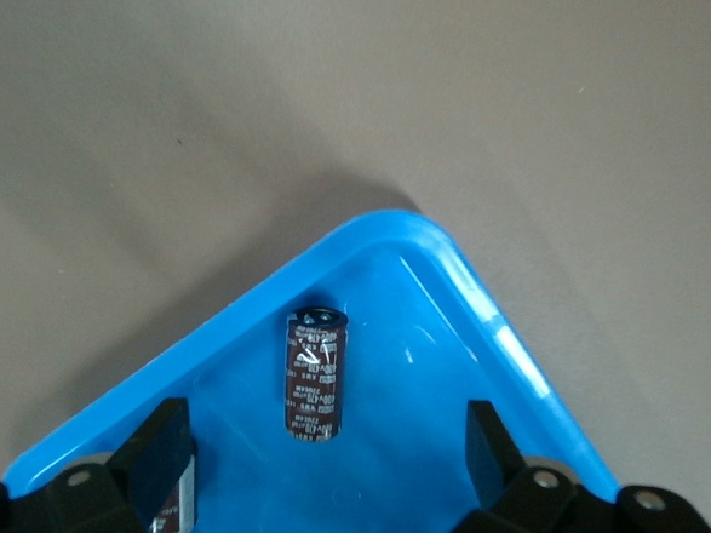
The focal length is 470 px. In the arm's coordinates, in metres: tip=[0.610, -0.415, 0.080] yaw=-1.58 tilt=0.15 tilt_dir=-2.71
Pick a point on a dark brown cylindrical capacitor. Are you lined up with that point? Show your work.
Dark brown cylindrical capacitor: pixel (317, 332)
Going straight down, the gripper lands at: (327, 354)
Offset right in the picture ≈ -0.004 m
Offset up in the picture ≈ 0.011 m
Picture right, in the arm's axes = (cos(yaw), sin(yaw)) = (cos(-1.58), sin(-1.58)) = (-0.009, -1.000)
Picture up, in the arm's axes = (-sin(yaw), cos(yaw)) = (1.000, -0.009)
Move = offset right · picture right + offset up · picture up = -0.004 · (-0.009, -1.000) + 0.011 · (1.000, -0.009) = (0.011, 0.004) m
Target = tip + move = (0.610, -0.415) + (0.011, 0.004) = (0.621, -0.411) m
Length of the move = √(0.011² + 0.004²) = 0.012 m
Lined up (within 0.02 m)? 0.012 < 0.02, so yes
